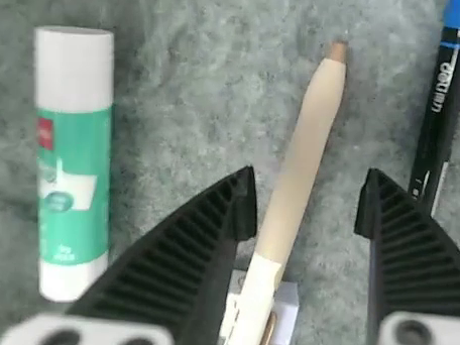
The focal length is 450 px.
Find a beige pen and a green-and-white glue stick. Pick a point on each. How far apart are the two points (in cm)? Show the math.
Beige pen: pixel (321, 102), depth ≈ 14.3 cm
Green-and-white glue stick: pixel (75, 56), depth ≈ 12.8 cm
Offset across the image ≈ 7.1 cm
Depth offset = 14.3 − 12.8 = 1.5 cm
Total distance = √(offset across the image² + depth offset²) = √(7.1² + 1.5²) = 7.3 cm
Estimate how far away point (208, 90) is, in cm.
15.1
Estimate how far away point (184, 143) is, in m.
0.155
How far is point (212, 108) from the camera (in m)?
0.152
